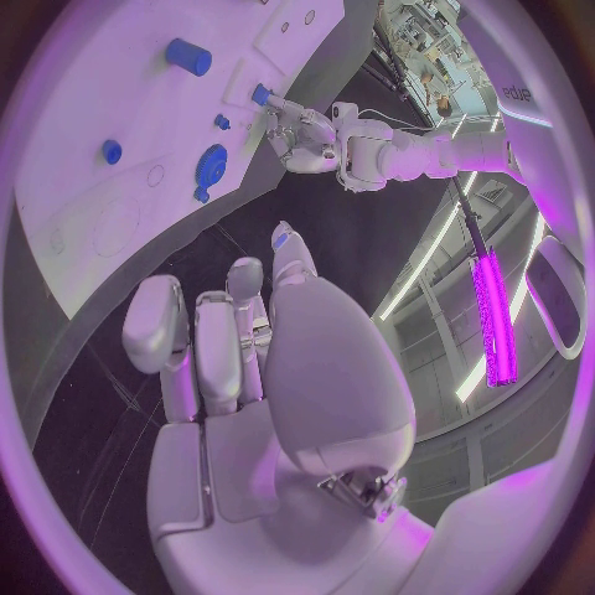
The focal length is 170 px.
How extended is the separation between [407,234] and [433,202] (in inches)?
14.91

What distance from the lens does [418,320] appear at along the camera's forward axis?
7.790 ft

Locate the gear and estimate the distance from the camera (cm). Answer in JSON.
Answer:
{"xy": [208, 167], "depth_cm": 19.4}

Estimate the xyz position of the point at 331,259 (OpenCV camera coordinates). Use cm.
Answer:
(27.0, -20.7, 112.2)

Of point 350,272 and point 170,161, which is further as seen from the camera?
point 350,272

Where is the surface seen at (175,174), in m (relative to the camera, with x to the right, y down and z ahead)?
(-0.146, -0.123, 0.157)

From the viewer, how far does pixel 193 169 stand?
185mm

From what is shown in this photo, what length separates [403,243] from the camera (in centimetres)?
113.5

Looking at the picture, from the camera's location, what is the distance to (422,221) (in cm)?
108.6

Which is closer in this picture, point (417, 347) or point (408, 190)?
point (408, 190)

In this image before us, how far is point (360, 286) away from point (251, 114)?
119.9cm

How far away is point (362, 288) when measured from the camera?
4.069 feet

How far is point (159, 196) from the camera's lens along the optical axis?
153mm

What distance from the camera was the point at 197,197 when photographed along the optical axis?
0.22m

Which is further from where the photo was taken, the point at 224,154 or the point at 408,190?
the point at 408,190

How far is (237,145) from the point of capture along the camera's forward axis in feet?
0.79

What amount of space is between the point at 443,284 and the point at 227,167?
11.094 feet

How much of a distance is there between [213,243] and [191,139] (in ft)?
2.30
